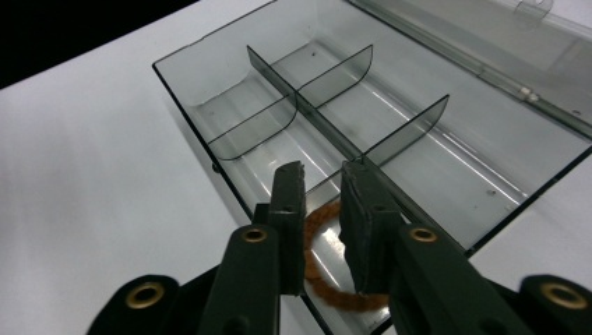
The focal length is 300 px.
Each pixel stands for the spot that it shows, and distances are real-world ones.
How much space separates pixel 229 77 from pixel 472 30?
179 mm

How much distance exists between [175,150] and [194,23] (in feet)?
0.487

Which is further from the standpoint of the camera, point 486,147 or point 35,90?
point 35,90

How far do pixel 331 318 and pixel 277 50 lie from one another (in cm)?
18.0

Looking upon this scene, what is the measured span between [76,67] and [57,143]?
0.091 m

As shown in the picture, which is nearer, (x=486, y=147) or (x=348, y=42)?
(x=486, y=147)

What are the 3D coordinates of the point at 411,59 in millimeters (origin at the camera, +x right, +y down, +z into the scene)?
(68, -64, 179)

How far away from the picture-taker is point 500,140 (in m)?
0.164

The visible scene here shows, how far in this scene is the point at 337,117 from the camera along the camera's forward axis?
0.191 metres

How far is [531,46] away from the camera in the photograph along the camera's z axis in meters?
0.200

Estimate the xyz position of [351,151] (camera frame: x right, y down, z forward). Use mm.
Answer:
(29, -8, 161)

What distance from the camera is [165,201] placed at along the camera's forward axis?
18.0 centimetres

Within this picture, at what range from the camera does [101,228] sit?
6.97 inches

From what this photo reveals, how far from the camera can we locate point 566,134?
16.2cm

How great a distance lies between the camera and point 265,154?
185 millimetres

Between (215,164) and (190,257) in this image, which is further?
(190,257)

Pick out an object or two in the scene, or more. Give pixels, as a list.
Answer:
- braided ring (328, 289)

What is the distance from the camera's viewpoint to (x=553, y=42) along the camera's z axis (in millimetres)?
199
